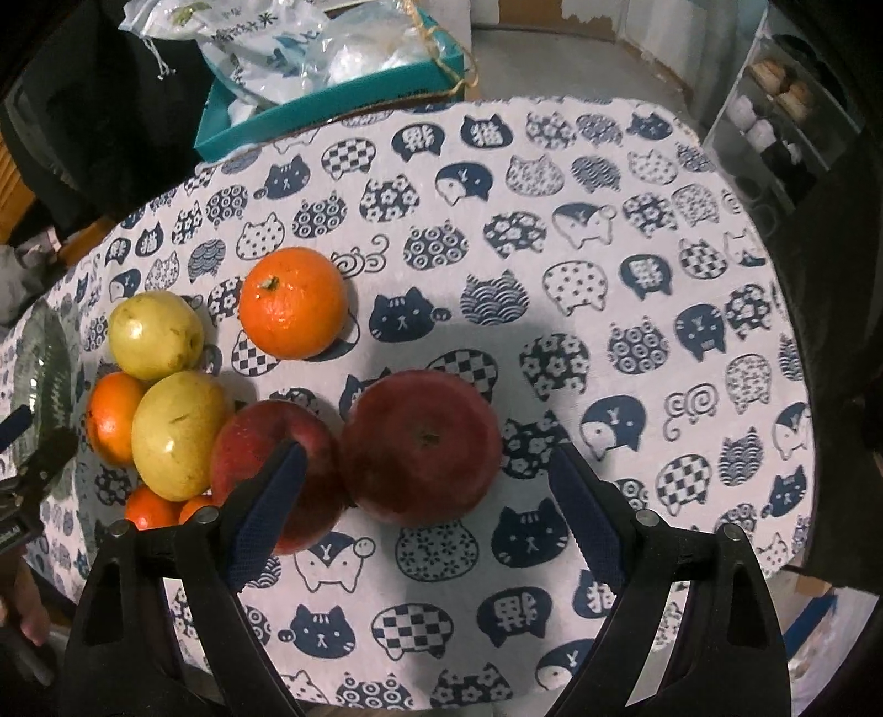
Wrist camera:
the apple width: 2.6 in
